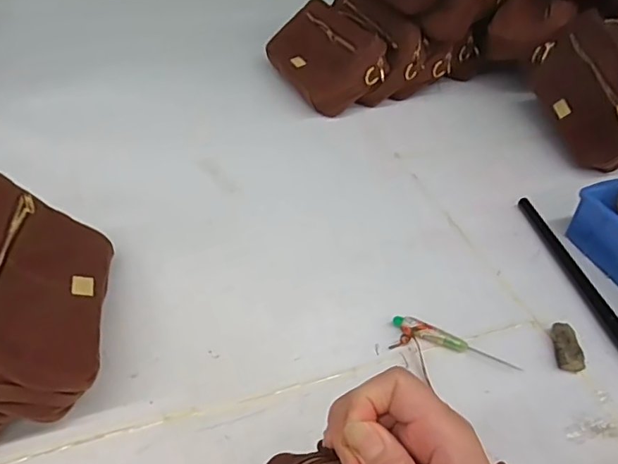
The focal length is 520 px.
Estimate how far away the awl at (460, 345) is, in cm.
46.2
